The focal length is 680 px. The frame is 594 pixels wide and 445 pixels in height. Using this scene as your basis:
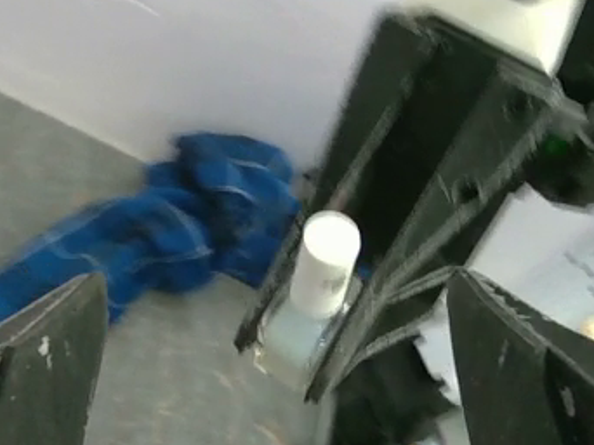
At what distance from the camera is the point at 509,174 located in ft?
0.784

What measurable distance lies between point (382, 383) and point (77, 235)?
0.332 metres

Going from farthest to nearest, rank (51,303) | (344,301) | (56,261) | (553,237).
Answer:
(553,237) → (56,261) → (344,301) → (51,303)

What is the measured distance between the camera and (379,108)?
0.232 m

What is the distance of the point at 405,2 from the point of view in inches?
9.64

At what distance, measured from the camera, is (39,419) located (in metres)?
0.108

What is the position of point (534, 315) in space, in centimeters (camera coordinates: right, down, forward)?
(4.0, 1.6, 11.7)

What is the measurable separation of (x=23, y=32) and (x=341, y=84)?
0.393 m

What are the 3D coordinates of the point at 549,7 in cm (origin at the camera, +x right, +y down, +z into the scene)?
(8.6, -7.3, 23.0)

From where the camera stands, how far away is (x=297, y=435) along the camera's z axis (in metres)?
0.683

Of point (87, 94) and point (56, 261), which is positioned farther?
point (87, 94)

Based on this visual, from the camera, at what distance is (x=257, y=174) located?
2.522ft

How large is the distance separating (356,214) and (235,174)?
1.581ft

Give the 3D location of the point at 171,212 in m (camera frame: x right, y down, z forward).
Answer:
(-0.133, -0.011, 0.717)

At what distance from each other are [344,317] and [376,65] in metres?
0.087

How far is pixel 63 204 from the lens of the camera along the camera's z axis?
748 millimetres

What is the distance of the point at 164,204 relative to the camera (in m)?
0.722

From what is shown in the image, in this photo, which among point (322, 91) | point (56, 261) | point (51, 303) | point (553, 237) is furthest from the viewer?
point (553, 237)

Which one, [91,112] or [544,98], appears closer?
[544,98]

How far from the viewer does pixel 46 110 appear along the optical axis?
834 mm

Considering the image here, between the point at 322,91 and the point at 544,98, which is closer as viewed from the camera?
the point at 544,98

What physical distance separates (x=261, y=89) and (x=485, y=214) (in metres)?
0.602

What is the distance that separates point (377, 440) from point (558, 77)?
0.455 meters
